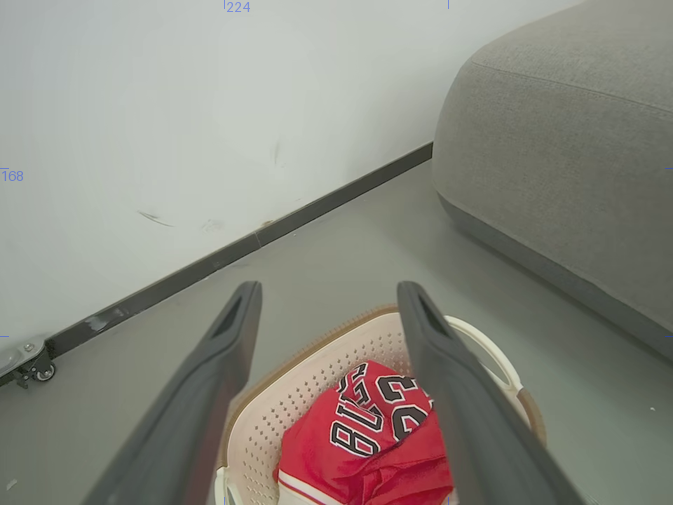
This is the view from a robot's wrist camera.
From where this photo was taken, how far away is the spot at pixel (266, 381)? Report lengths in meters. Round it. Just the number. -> 0.37
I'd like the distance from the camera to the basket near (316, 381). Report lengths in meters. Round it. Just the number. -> 0.43
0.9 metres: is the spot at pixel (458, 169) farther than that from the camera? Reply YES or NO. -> NO.
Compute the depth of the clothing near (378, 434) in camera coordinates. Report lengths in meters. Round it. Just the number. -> 0.36
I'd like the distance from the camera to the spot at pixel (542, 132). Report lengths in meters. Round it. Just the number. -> 0.42
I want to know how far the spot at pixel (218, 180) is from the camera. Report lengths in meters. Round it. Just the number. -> 0.66
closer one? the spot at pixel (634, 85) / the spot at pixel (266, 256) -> spot at pixel (634, 85)
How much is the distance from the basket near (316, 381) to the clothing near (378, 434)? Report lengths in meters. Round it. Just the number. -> 0.10
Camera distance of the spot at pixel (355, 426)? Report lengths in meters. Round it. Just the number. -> 0.38
